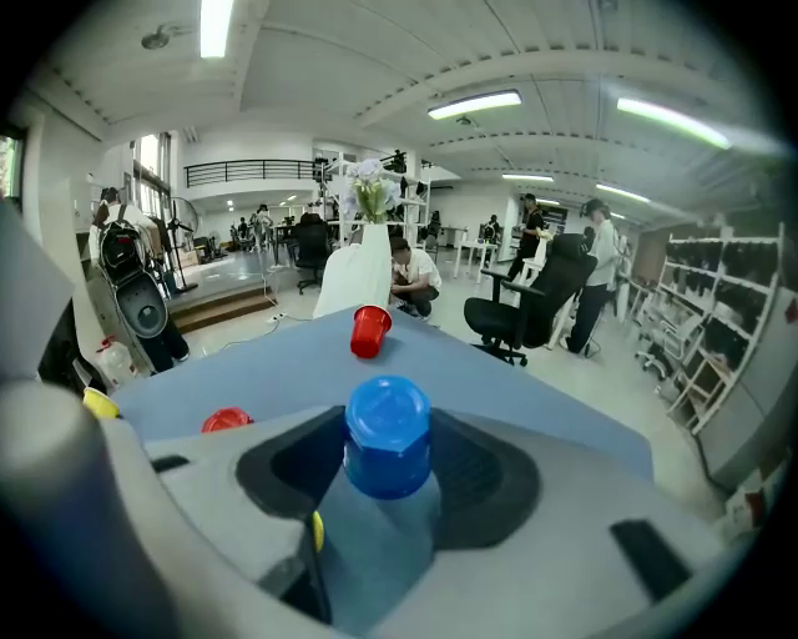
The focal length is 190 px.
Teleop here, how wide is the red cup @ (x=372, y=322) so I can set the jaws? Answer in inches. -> 2 inches
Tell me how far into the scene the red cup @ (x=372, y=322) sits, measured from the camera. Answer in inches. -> 13 inches
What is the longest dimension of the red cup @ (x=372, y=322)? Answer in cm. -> 9 centimetres
